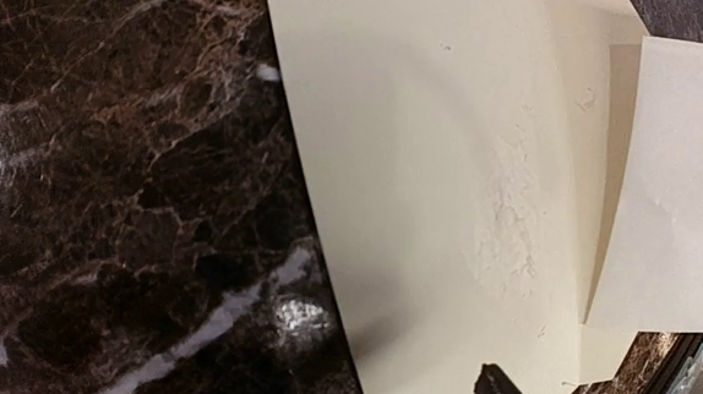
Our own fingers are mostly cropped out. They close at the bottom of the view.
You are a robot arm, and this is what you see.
Can you tell me the distance from the gripper's fingers to the creased sheet at 684,269?
a. 14 centimeters b. 7 centimeters
Answer:
a
